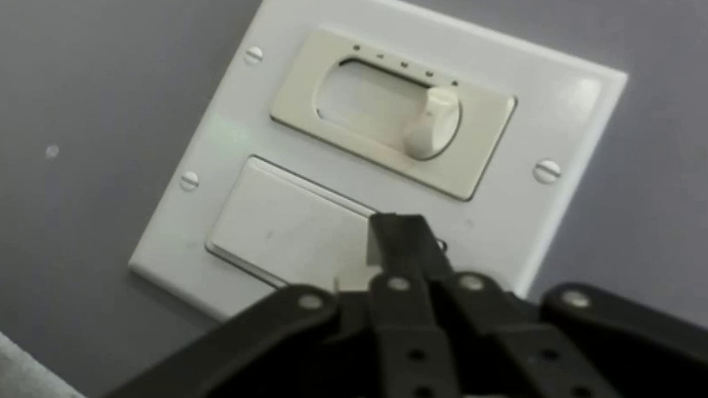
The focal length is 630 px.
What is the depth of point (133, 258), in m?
0.204
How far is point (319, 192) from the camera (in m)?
0.187
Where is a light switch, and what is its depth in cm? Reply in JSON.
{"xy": [288, 222], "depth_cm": 18.8}
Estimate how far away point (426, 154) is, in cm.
17.7
